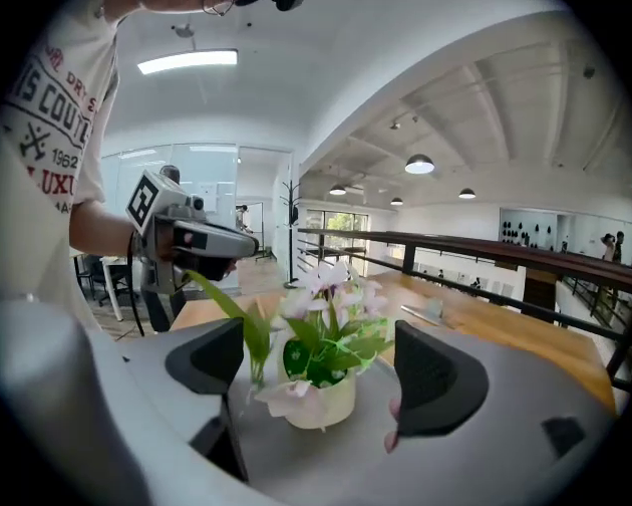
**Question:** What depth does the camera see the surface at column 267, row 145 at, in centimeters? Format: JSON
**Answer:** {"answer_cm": 216.1}

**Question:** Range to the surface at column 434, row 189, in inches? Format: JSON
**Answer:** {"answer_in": 182.5}

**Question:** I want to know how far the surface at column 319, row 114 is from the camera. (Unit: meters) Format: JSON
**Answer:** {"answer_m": 1.768}

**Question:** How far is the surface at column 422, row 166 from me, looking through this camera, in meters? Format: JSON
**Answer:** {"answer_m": 1.976}

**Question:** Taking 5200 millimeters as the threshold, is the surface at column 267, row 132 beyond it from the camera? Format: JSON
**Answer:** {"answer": false}

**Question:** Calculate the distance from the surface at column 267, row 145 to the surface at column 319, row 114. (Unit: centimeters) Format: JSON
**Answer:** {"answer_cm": 97.4}

